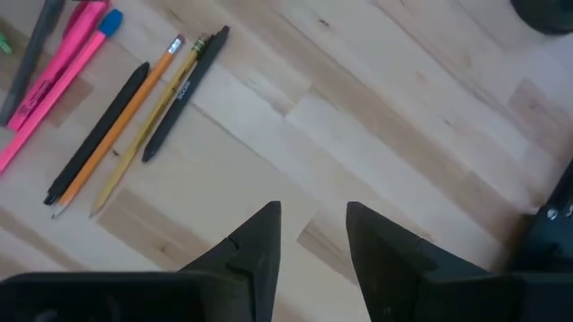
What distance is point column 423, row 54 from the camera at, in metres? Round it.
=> The depth is 0.31 metres.
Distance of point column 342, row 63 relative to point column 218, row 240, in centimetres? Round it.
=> The distance is about 21 centimetres.
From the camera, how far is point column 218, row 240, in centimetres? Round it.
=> Looks like 27 centimetres.
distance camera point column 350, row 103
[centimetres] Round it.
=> Around 30 centimetres.
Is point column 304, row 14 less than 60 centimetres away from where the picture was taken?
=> yes
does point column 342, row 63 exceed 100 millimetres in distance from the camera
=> yes
